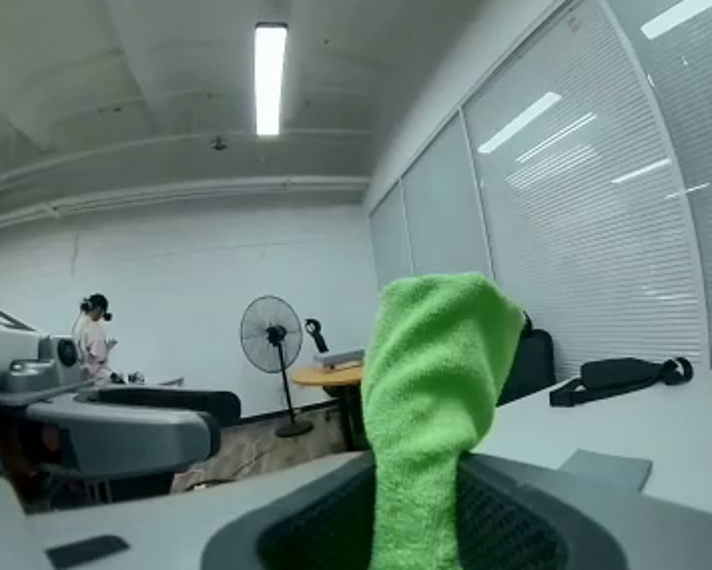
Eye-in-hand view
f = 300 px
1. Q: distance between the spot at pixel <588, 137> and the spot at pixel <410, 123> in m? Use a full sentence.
Between the spot at pixel <588, 137> and the spot at pixel <410, 123>, the distance is 1.80 m.
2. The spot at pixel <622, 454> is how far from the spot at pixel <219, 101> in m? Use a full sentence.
Going straight from the spot at pixel <219, 101> to the spot at pixel <622, 454> covers 4.00 m.
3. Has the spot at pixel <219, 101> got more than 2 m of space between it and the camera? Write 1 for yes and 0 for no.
1
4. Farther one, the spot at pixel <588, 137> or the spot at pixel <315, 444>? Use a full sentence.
Between the spot at pixel <315, 444> and the spot at pixel <588, 137>, the one that lies farther from the camera is the spot at pixel <315, 444>.
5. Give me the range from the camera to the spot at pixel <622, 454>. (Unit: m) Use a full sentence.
The z-distance from the camera to the spot at pixel <622, 454> is 0.38 m.
